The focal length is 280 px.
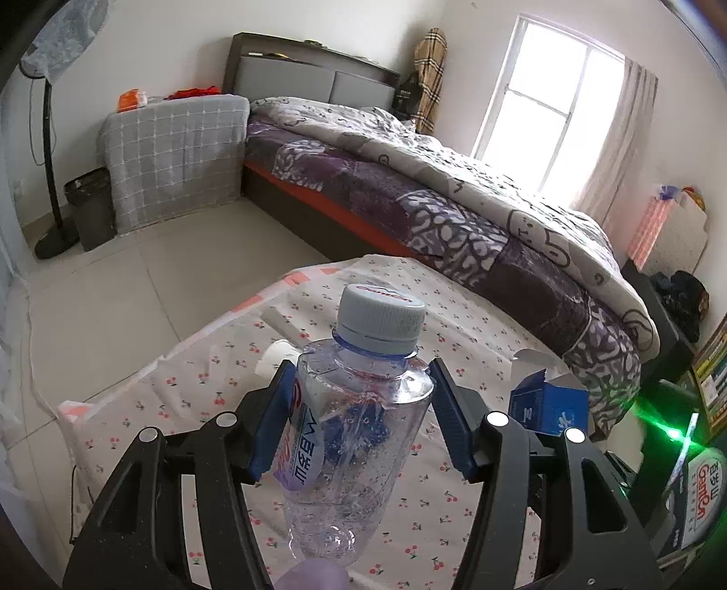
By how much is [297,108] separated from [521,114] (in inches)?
79.97

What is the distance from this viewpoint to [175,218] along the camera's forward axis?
100.6 centimetres

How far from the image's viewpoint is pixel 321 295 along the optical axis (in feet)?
1.481

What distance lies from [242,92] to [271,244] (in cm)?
95.7

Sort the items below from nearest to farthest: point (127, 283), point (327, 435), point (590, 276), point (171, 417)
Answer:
point (327, 435) < point (171, 417) < point (590, 276) < point (127, 283)

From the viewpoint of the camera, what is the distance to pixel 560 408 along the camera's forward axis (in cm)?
17.6

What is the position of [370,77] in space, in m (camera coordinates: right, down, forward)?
(0.057, -1.746, 1.724)

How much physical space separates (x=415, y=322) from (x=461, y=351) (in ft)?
1.208

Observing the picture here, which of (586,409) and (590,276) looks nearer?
(586,409)

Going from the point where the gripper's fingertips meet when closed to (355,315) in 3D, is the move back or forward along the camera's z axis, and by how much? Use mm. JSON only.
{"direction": "back", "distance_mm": 34}

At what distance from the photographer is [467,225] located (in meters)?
0.652

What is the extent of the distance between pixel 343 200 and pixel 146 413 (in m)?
0.733

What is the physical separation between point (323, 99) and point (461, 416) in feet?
6.564

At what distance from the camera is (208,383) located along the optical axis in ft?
0.954

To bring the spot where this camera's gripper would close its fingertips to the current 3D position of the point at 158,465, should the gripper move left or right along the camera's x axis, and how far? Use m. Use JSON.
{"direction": "left", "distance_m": 0.054}

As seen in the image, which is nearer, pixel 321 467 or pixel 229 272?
pixel 321 467

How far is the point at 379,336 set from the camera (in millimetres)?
94

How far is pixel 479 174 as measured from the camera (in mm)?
1198

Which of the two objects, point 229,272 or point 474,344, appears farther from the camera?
point 229,272

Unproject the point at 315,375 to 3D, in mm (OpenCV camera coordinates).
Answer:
(-16, 26, 91)

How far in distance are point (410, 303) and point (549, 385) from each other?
179 millimetres

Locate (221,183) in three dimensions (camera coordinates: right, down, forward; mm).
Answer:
(-650, -522, 1090)

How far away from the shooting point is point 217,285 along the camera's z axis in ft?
2.590

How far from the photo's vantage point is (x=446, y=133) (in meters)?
2.352

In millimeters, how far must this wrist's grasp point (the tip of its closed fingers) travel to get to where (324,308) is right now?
304

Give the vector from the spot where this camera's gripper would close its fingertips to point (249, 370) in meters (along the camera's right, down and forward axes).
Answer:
(-0.143, 0.057, 0.194)

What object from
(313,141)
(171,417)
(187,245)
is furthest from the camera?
(313,141)
